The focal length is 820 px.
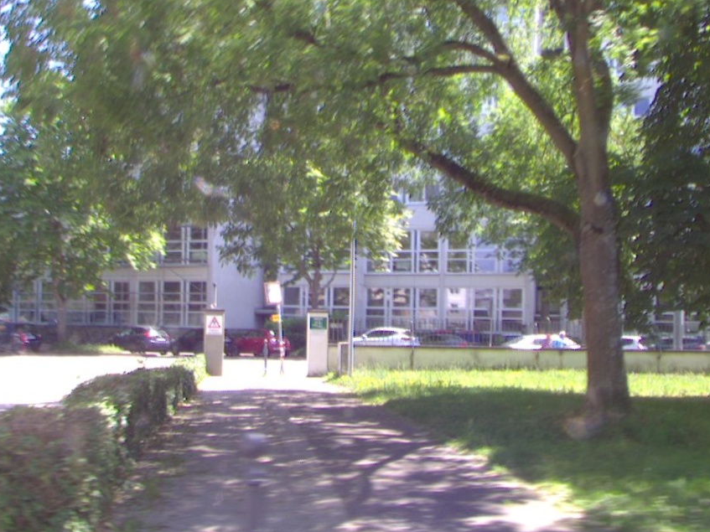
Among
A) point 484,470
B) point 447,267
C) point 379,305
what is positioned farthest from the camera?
point 379,305

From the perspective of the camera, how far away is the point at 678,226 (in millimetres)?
15671

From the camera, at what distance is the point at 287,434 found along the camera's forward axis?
9.88 meters

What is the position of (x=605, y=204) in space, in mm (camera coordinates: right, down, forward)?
(3222, -762, 11040)

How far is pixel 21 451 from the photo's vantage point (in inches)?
174

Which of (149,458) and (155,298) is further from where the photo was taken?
(155,298)

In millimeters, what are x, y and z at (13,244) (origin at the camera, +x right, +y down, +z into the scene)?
(-16614, -1028, 39021)

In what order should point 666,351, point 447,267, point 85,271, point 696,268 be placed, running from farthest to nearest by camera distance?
1. point 447,267
2. point 85,271
3. point 666,351
4. point 696,268

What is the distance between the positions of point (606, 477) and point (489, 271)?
1878 inches

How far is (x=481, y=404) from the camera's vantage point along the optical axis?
14.1 meters

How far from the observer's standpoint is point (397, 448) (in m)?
8.83

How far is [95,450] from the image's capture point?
16.2 ft

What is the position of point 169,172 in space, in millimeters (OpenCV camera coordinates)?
(-2700, -1301, 11850)

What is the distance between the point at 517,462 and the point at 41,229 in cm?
3615

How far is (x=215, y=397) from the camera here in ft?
51.2

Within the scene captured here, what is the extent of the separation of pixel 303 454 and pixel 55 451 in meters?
4.07

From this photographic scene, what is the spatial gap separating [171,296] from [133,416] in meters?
49.6

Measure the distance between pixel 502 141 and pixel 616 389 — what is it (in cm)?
513

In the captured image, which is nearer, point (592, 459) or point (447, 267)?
point (592, 459)

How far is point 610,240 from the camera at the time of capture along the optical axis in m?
11.0

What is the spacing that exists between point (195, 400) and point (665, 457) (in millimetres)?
8829

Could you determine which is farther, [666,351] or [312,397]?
[666,351]

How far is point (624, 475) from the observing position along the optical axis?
24.0ft
